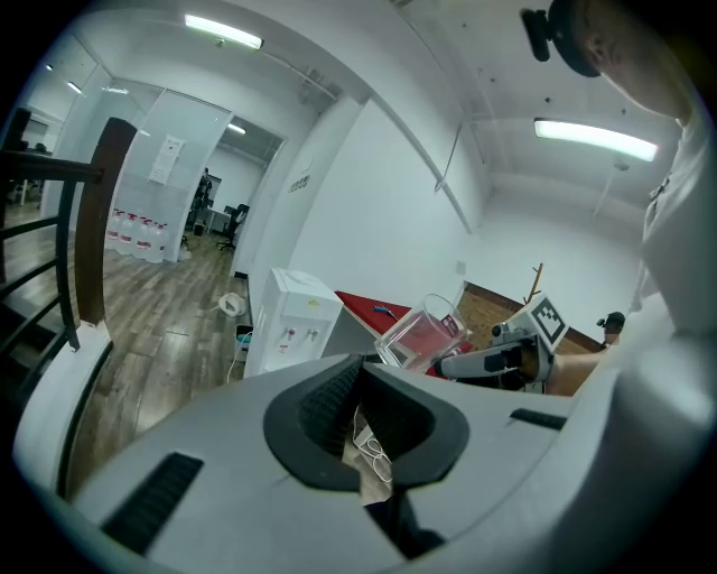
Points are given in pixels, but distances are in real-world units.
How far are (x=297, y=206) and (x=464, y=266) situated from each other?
2.371 m

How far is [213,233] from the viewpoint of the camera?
339.6 cm

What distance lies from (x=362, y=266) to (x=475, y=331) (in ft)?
7.129

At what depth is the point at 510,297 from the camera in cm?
190.7

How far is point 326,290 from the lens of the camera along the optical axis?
76.2 centimetres

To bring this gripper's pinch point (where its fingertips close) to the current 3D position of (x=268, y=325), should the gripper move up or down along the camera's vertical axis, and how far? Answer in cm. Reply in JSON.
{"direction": "down", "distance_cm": 10.3}

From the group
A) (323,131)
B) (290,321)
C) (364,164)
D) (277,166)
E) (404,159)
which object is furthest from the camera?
(277,166)

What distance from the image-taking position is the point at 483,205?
7.071 ft

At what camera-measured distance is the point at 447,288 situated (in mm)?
2409

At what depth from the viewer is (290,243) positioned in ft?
3.365

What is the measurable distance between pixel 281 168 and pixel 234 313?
2128mm

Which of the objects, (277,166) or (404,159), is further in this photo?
(277,166)

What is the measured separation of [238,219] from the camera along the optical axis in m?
2.973

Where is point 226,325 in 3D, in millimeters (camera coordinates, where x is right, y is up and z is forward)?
(-1231, -368, 1296)

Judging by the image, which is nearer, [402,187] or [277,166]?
[402,187]

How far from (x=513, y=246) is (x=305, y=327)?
2832 millimetres

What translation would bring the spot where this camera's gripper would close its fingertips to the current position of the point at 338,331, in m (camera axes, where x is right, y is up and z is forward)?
(-0.188, -0.319, 1.236)

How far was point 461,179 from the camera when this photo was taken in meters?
1.582

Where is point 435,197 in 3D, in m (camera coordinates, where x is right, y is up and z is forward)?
(0.744, 0.882, 1.508)

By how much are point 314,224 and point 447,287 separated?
2180mm

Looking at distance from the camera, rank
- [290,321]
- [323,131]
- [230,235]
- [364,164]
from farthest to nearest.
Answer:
[230,235]
[323,131]
[364,164]
[290,321]

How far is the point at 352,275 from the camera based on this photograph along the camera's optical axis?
1.277 metres

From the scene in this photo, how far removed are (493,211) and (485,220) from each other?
0.206 meters

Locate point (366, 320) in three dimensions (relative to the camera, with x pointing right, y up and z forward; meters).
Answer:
(0.034, -0.197, 0.952)

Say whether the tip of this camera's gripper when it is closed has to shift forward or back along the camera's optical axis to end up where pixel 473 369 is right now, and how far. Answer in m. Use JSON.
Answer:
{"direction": "forward", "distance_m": 0.055}

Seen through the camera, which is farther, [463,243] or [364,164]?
[463,243]

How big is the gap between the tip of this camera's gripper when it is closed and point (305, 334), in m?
0.669
